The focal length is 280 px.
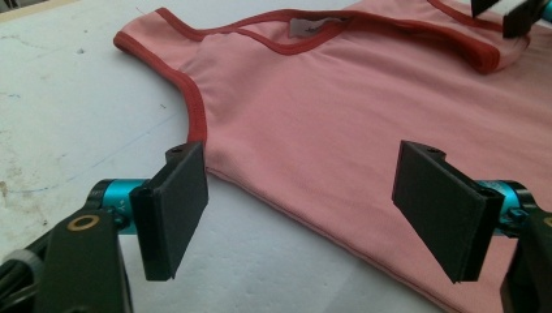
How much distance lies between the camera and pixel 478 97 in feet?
0.66

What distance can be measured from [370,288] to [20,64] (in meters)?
0.27

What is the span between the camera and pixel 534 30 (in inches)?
10.31

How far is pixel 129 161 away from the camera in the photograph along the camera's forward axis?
0.492 feet

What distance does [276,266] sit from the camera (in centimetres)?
11.7

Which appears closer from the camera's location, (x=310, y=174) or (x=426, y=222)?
(x=426, y=222)

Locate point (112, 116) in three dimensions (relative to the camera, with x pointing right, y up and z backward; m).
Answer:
(-0.100, 0.024, -0.172)

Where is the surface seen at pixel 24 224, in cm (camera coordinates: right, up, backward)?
(-11.2, -3.0, -12.4)

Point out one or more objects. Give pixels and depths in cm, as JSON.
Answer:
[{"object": "neck label", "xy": [313, 25], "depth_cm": 23.9}, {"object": "red-bound armhole", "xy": [189, 98], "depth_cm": 17.2}]

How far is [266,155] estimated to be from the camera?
15.6 centimetres

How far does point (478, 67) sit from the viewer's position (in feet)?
0.72

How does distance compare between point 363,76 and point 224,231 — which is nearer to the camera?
point 224,231

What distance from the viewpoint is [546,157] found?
16.4 cm

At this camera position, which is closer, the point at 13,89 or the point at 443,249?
the point at 443,249

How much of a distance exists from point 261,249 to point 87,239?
0.07 meters

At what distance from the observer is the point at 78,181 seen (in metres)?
0.14

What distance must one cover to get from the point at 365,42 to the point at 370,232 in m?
0.17

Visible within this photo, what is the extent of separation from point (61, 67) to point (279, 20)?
0.17 metres
